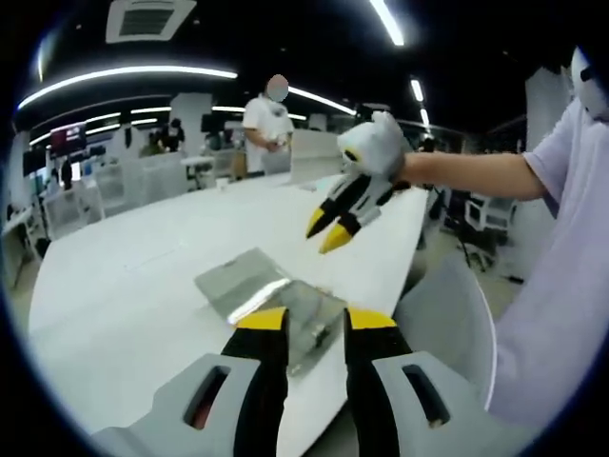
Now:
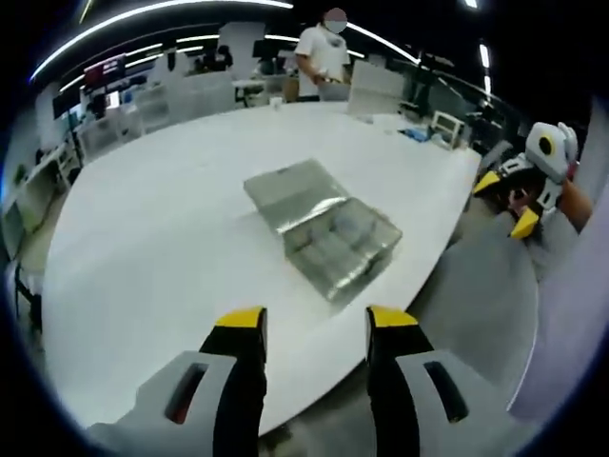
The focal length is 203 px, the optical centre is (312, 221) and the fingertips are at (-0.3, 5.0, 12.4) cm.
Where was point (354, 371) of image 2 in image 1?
[330, 427]
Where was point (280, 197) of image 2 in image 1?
[229, 288]
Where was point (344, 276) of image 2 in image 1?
[300, 351]
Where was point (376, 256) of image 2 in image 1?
[325, 329]
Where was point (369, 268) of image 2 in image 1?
[319, 341]
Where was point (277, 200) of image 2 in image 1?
[226, 291]
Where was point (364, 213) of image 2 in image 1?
[309, 292]
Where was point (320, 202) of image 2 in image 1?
[267, 287]
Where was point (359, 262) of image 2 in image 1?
[311, 336]
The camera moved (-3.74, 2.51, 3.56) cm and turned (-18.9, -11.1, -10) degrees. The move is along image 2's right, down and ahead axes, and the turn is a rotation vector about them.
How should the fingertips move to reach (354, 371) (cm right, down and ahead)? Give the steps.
Same point in image 1: (330, 427)
Lens distortion: too large to triangulate
Depth by eye ≈ 20.4 cm
Right of the camera ≈ 5.5 cm
Down from the camera ≈ 19.3 cm
Offset = (right, down, depth) - fingertips = (5.5, 19.3, 20.4) - (-0.3, 5.0, 12.4) = (5.8, 14.3, 8.0) cm
Between the fingers? no
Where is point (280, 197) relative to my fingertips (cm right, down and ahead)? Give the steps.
Same point in image 1: (229, 288)
Lens distortion: too large to triangulate
Depth by eye ≈ 33.7 cm
Right of the camera = (x - centre x) × depth / focal length = (280 - 312) × 33.7 / 203 = -5.3 cm
Down from the camera = (y - centre y) × depth / focal length = (197 - 221) × 33.7 / 203 = -4.0 cm
Offset = (right, down, depth) - fingertips = (-5.3, -4.0, 33.7) - (-0.3, 5.0, 12.4) = (-5.0, -9.0, 21.3) cm
Between the fingers? no
